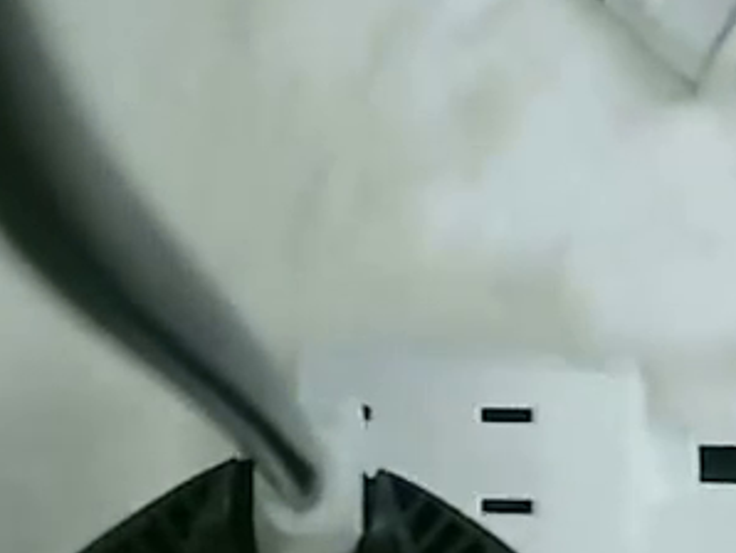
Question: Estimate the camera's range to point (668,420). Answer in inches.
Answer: Roughly 6.8 inches.

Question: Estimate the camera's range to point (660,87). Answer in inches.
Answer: Roughly 7.0 inches.

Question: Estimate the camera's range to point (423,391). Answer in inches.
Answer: Roughly 6.8 inches.

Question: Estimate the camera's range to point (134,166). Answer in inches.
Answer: Roughly 6.9 inches.

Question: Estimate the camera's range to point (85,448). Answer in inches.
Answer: Roughly 6.7 inches.

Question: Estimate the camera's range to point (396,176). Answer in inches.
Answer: Roughly 6.9 inches.

